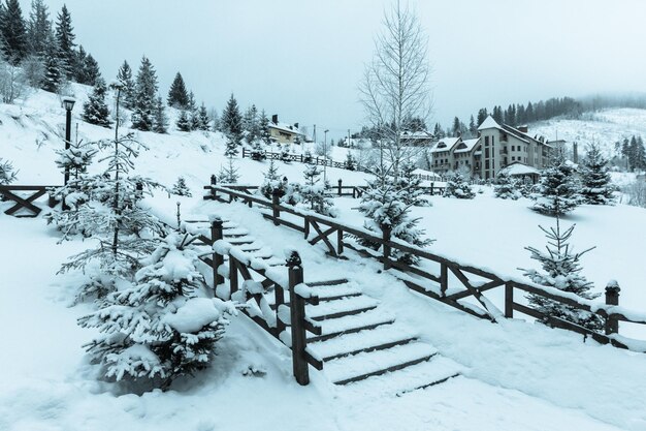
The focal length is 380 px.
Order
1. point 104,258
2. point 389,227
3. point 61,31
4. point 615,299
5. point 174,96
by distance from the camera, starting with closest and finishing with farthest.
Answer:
point 615,299
point 104,258
point 389,227
point 61,31
point 174,96

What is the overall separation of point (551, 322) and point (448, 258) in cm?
202

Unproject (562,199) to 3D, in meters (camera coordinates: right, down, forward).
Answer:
(13.43, -0.87, 21.09)

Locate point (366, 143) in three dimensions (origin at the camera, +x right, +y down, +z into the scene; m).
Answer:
(8.94, -14.72, 76.81)

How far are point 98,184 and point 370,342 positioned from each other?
5.68m

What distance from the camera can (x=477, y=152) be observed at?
75.2 m

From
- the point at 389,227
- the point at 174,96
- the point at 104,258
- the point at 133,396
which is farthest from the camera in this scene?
the point at 174,96

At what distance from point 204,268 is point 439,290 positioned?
4.83 meters

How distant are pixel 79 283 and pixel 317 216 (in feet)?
18.3

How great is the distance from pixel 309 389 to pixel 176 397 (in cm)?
173

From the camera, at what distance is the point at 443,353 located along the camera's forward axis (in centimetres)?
686

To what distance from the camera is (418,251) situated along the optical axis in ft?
26.1

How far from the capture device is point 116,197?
704 cm

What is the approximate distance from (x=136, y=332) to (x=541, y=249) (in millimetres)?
16167

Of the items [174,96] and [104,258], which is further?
[174,96]

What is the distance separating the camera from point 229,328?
616cm

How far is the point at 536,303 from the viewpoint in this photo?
822 cm

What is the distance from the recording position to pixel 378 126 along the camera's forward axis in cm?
1875

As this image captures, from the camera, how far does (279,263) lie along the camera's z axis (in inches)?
374

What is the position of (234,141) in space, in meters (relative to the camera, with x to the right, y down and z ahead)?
(-11.13, -9.37, 47.53)

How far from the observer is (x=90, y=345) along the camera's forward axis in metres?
5.00

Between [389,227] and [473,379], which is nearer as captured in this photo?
[473,379]

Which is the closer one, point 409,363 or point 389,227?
point 409,363
